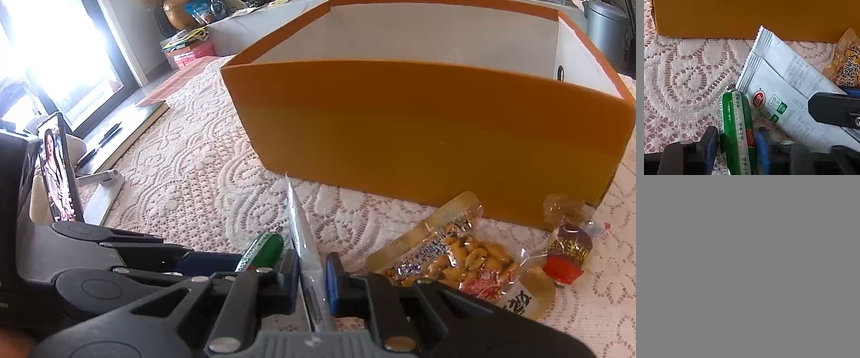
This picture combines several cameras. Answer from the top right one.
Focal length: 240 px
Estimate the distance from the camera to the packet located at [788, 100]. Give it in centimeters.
15.7
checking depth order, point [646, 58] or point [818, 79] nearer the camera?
point [818, 79]
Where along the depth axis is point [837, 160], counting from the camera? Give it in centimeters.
8.7
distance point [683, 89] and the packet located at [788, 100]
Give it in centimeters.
8.2
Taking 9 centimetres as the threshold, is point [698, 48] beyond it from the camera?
Yes
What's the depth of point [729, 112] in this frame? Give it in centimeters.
14.5
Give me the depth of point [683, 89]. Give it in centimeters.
18.3
